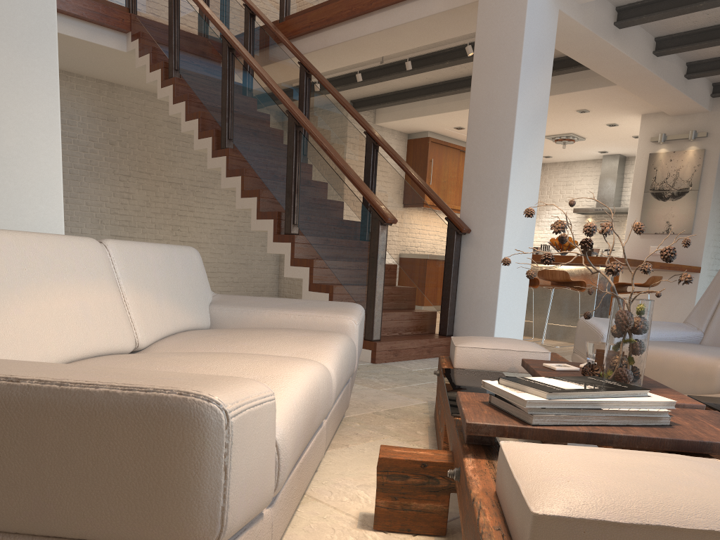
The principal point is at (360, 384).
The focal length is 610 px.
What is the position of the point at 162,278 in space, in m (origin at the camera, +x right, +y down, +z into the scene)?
(-0.77, -0.41, 2.40)

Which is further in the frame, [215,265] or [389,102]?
[215,265]

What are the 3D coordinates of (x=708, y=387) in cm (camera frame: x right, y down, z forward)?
(142, 1, 250)

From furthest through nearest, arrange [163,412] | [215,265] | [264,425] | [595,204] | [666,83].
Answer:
[595,204] > [215,265] > [666,83] > [264,425] > [163,412]

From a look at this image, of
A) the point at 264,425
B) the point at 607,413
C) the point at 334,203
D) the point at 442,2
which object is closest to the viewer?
the point at 264,425

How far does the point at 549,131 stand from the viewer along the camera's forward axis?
9.18m

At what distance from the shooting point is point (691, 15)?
17.8 ft

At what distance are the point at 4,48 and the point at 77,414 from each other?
6.85ft

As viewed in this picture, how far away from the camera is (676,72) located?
6465 millimetres

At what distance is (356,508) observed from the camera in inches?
72.5

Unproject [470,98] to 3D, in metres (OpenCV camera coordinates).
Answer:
(0.88, -2.27, 4.88)

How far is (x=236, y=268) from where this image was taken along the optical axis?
9897 millimetres

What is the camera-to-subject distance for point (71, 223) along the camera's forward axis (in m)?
8.02

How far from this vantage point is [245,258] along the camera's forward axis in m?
9.98

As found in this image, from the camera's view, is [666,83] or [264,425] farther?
[666,83]

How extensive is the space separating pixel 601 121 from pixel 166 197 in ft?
20.3

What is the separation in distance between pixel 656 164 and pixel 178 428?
852cm

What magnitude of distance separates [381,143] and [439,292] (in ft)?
4.81

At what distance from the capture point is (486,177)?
15.9 ft

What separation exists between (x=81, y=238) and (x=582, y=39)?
512 cm

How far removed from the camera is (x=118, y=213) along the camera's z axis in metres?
8.43

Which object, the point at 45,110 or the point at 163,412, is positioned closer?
the point at 163,412

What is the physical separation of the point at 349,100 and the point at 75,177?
394cm
